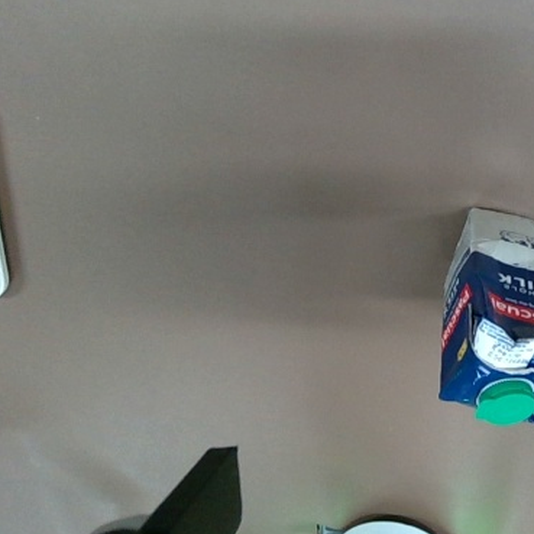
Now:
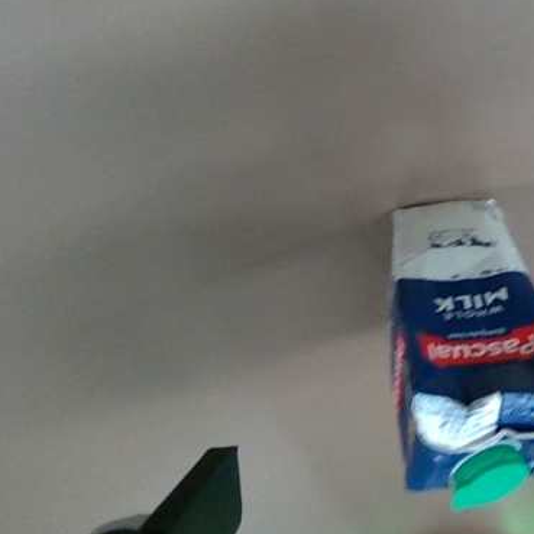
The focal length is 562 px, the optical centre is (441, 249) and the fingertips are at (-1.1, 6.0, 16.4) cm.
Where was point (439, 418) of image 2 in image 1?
[494, 340]
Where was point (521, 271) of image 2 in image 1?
out of view
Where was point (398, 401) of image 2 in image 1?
[447, 338]
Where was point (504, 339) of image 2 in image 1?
out of view
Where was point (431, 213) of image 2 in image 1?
[502, 218]
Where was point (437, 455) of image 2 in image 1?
[483, 367]
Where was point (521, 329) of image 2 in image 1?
out of view
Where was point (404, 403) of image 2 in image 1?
[460, 332]
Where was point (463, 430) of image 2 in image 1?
[507, 355]
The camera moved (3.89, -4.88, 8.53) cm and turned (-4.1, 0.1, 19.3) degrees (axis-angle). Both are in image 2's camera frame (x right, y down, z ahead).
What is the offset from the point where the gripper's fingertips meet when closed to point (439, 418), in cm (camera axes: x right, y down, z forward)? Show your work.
Match in image 1: (494, 340)
Lens distortion: small
Without the rotation = (494, 340) rotated by (4.1, -0.1, -19.3) degrees = (513, 278)
Disparity in y = 278 - 418 = -140 px
Pixels from centre = 278 - 249 = 29 px
Depth = (focal length · move down - pixels from centre · move ahead) / disparity = (562 · (-4.88) - 29 · 8.53) / (-140) = (-2742.56 - 247.37) / (-140) = -2989.93 / (-140) = 21.4 cm
Right of the camera = (x - centre x) · depth / focal length = (439 - 441) · 21.4 / 562 = -0.1 cm
Down from the camera = (y - centre y) · depth / focal length = (418 - 249) · 21.4 / 562 = 6.4 cm
Offset = (right, down, depth) - fingertips = (-0.1, 6.4, 21.4) - (-1.1, 6.0, 16.4) = (1.0, 0.4, 5.0) cm
If I closed now, would that point be between the fingertips? no
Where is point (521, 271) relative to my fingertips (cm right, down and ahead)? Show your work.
Match in image 1: out of view, so can't triangulate
Depth ≈ 30.1 cm
Right of the camera = (x - centre x) · depth / focal length = (521 - 441) · 30.1 / 562 = 4.3 cm
Down from the camera = (y - centre y) · depth / focal length = (271 - 249) · 30.1 / 562 = 1.2 cm
Offset = (right, down, depth) - fingertips = (4.3, 1.2, 30.1) - (-1.1, 6.0, 16.4) = (5.4, -4.8, 13.7) cm
If I closed now, would that point be between the fingertips? no
